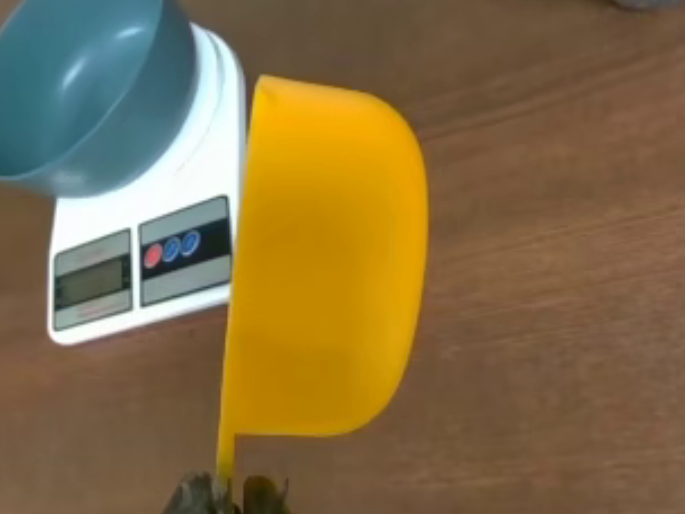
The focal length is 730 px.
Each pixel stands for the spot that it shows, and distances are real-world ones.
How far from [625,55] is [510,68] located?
0.056 m

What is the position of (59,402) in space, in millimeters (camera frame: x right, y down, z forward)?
(-183, 94, 453)

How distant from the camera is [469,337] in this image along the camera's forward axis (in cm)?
35.6

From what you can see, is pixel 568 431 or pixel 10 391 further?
pixel 10 391

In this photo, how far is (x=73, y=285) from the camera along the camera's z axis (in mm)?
463

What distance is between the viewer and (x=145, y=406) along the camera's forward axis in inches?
16.63

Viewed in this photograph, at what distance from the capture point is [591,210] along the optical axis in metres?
0.356

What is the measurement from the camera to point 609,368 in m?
0.326

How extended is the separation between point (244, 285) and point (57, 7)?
46.2 cm

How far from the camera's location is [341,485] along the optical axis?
1.162ft

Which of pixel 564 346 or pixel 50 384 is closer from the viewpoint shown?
pixel 564 346

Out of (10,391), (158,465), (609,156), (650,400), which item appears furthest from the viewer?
(10,391)

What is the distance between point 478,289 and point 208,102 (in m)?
0.204

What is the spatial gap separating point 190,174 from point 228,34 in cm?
13.5

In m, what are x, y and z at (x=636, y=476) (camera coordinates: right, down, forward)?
(0.113, 0.086, 0.306)

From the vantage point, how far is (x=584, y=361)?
331mm

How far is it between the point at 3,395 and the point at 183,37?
0.894ft

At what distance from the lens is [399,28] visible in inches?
17.82

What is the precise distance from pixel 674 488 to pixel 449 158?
18.6cm

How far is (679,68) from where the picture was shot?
1.200 feet

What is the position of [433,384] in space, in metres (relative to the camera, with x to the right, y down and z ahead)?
(0.041, 0.060, 0.355)

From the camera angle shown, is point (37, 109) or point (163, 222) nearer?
point (163, 222)

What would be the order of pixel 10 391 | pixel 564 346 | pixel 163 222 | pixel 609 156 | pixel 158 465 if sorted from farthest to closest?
1. pixel 10 391
2. pixel 163 222
3. pixel 158 465
4. pixel 609 156
5. pixel 564 346
